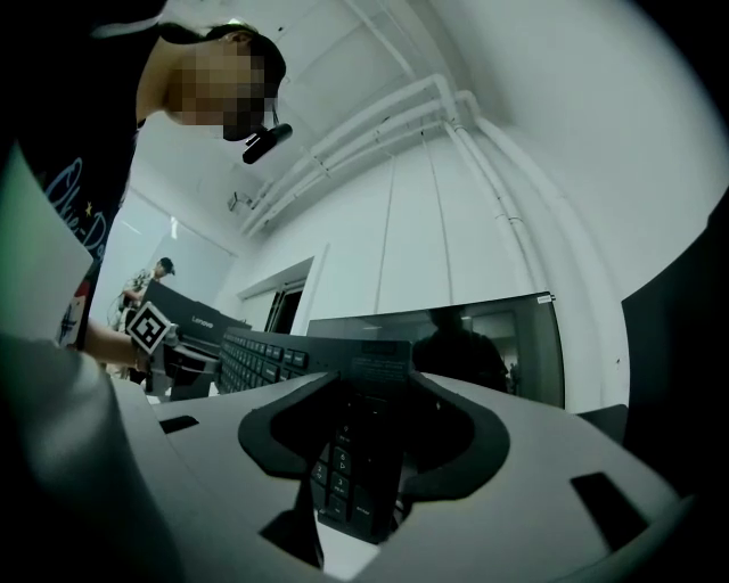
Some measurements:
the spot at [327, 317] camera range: 85 cm
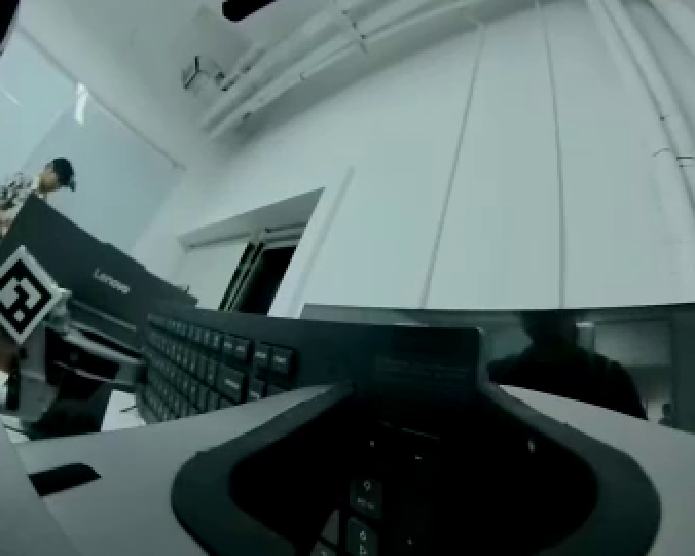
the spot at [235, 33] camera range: 266 cm
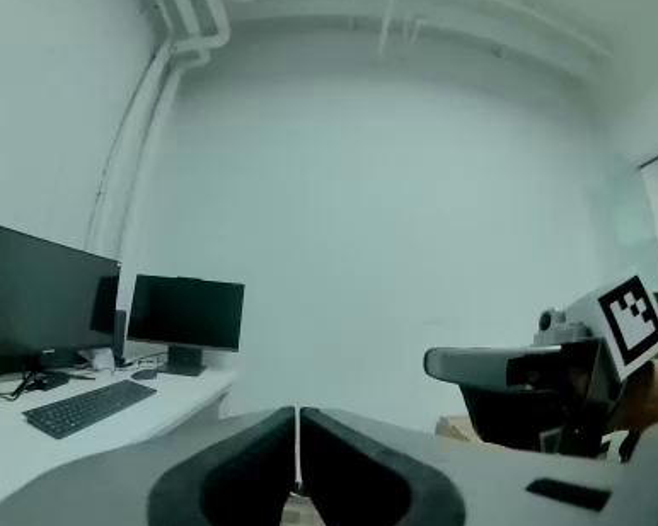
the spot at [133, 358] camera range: 102 cm
